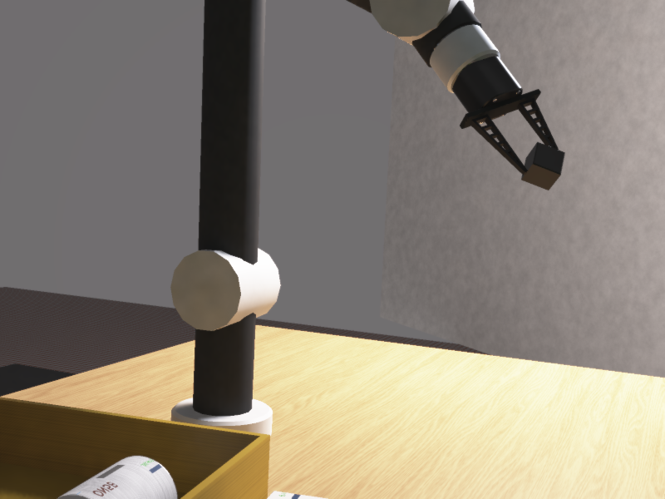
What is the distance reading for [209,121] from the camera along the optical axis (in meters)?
1.016

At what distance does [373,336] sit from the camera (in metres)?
5.234

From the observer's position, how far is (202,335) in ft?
3.413

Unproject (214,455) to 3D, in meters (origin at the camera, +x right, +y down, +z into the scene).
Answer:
(-0.121, 0.212, 0.856)

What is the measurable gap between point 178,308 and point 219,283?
2.66 inches

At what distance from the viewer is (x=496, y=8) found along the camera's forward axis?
4805mm

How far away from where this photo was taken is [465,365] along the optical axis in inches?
61.48

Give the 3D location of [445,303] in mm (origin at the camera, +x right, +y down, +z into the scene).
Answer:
(716, 338, 5246)

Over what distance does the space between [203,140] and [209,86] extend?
65 millimetres

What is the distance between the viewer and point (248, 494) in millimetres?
796

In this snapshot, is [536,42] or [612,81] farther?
[536,42]

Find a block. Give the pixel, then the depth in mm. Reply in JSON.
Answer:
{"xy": [544, 165], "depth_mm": 883}

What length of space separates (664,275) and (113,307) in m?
3.709

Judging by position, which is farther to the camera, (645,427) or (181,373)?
(181,373)

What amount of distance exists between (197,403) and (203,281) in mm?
161

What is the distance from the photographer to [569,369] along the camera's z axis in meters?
1.570

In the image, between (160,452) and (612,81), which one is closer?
(160,452)

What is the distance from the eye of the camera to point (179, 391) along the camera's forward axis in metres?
1.280
